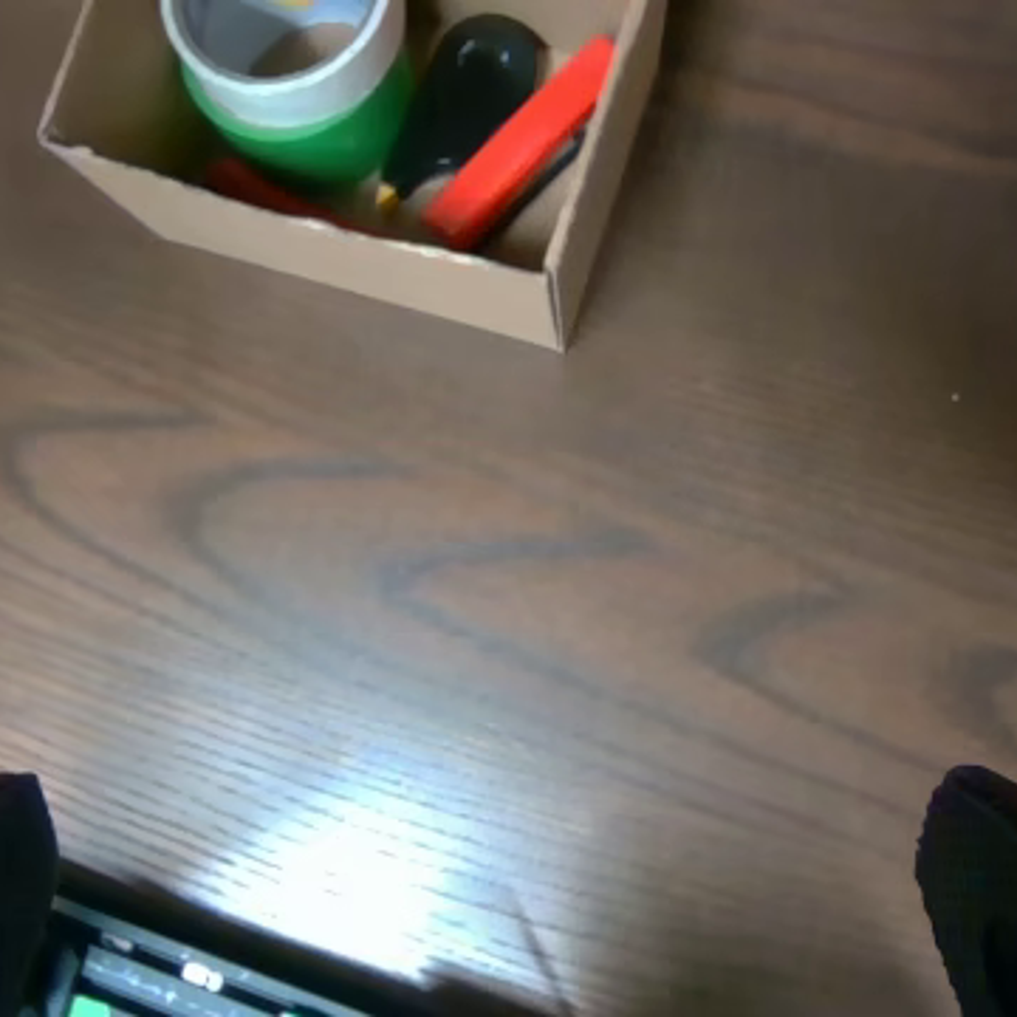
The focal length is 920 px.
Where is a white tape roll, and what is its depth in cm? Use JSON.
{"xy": [334, 80], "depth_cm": 31.9}
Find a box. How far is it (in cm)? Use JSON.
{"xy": [128, 131], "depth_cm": 36.1}
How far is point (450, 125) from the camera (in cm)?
39.0
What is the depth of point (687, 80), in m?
0.392
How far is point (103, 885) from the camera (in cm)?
38.8
